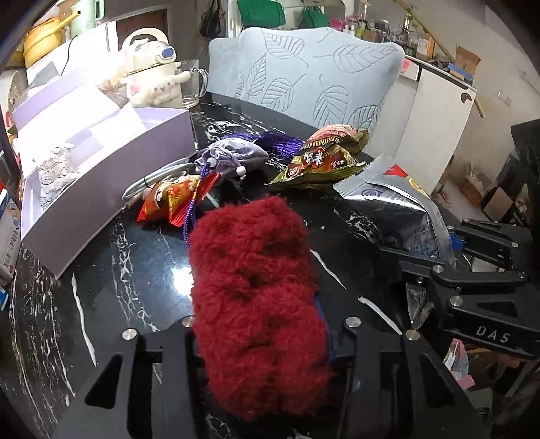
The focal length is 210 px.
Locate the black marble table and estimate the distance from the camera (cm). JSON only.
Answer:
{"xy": [134, 270], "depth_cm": 13.2}

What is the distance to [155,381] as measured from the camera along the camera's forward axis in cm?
8.5

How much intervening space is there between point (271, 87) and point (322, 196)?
412 mm

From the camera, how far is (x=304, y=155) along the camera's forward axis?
0.550ft

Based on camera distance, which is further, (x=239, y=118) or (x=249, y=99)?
(x=249, y=99)

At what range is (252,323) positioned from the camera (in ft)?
0.187

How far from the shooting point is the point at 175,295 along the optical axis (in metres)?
0.122

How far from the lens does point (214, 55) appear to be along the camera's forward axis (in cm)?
70.6

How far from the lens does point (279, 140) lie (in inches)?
9.27

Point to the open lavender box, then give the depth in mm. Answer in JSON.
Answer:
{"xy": [101, 176], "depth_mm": 135}

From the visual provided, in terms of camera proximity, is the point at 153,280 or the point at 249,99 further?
the point at 249,99

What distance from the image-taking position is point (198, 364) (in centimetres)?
6.2

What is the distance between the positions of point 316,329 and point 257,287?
0.024 m

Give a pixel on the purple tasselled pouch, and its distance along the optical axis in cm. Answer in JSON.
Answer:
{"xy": [233, 156], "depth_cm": 15.8}

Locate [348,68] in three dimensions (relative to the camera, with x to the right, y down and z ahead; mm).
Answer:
(166, -334, 312)

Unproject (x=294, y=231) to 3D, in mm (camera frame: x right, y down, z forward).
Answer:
(11, 1, 88)

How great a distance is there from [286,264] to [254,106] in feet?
1.245

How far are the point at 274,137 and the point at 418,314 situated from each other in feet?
0.754

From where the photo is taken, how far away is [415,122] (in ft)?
3.258
